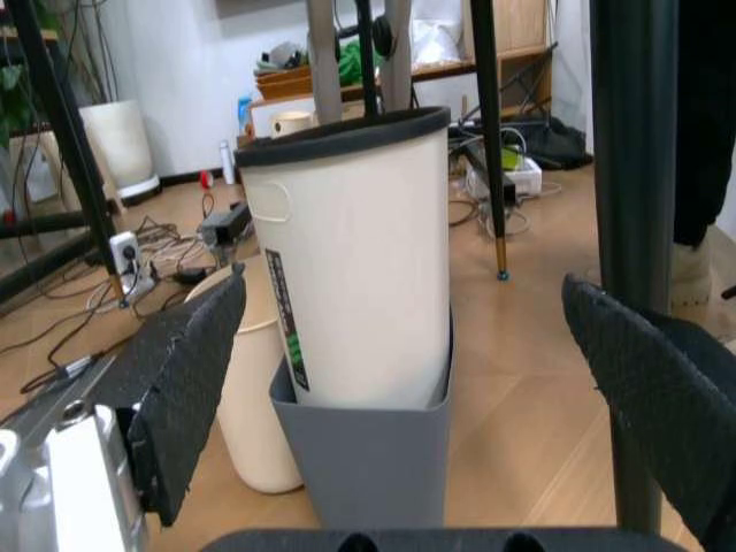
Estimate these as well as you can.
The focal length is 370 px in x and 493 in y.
Question: Let me know the depth of the spot at (546, 44).
Answer: The camera is 6.6 feet from the spot at (546, 44).

Question: Let me know the depth of the spot at (262, 346).
Answer: The camera is 1.6 feet from the spot at (262, 346).

Question: Let me know the depth of the spot at (99, 163).
Answer: The camera is 7.5 feet from the spot at (99, 163).

Question: Let me know the depth of the spot at (104, 169).
Answer: The camera is 7.5 feet from the spot at (104, 169).

Question: Let me know the depth of the spot at (476, 289).
Answer: The camera is 3.4 feet from the spot at (476, 289).

